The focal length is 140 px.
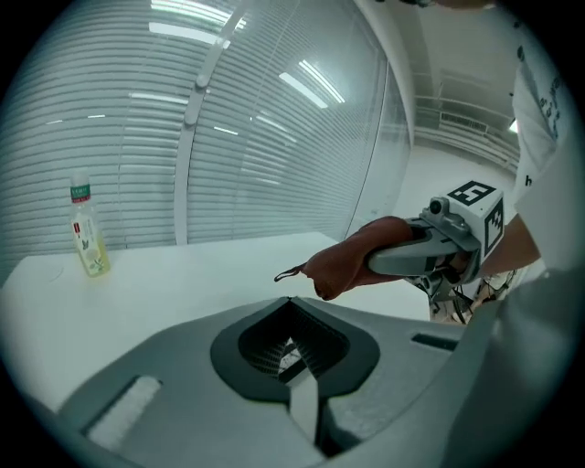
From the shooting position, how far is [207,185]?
347mm

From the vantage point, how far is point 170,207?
12.02 inches

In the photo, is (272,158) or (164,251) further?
(272,158)

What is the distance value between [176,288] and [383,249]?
1.176ft

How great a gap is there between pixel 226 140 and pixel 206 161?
3.33 inches

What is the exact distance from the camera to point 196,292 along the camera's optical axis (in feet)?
0.752

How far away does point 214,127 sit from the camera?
294mm

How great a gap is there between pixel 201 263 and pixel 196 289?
8.6 cm

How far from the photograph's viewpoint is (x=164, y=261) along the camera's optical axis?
26.0cm

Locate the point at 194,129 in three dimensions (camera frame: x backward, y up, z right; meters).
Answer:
(-0.247, 0.250, -0.239)

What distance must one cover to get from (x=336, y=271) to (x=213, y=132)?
1.444 feet

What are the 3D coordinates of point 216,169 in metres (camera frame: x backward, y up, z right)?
(-0.346, 0.179, -0.218)

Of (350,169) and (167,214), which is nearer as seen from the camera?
(167,214)

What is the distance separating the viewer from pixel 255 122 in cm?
36.0

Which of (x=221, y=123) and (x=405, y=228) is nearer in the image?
(x=405, y=228)

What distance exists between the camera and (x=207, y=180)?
0.342 m

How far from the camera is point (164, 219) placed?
0.303 m
